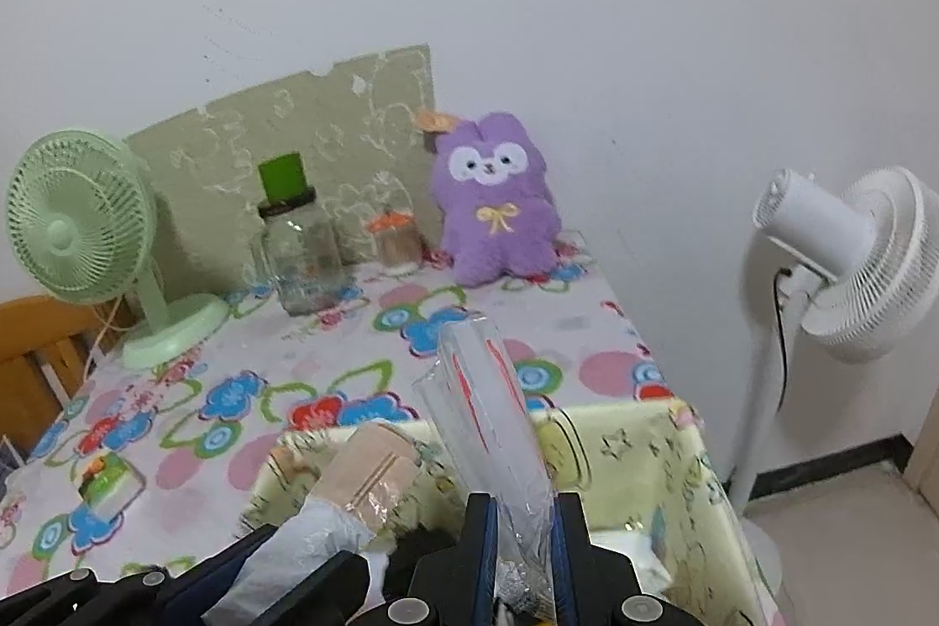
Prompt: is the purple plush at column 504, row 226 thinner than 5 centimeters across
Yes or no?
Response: no

